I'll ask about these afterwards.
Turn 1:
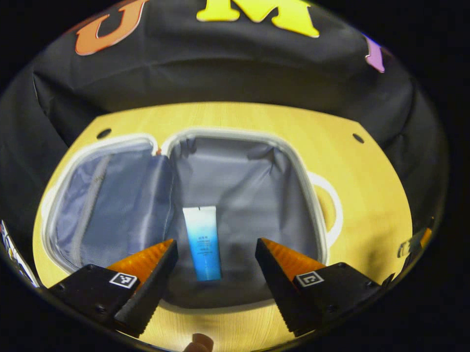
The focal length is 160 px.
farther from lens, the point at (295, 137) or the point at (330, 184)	The point at (295, 137).
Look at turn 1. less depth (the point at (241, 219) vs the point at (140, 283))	The point at (140, 283).
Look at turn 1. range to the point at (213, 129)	24cm.
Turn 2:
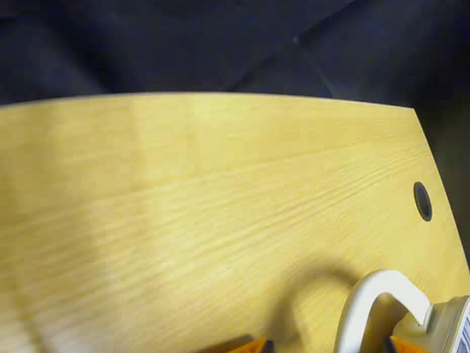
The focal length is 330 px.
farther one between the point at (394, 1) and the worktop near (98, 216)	The point at (394, 1).
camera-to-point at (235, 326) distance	13cm.
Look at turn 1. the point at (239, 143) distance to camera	26cm.
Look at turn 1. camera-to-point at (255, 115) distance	41cm.
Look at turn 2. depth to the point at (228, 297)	13cm.
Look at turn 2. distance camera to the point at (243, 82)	60cm.
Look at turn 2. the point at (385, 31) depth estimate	44cm.
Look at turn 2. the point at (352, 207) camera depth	22cm.
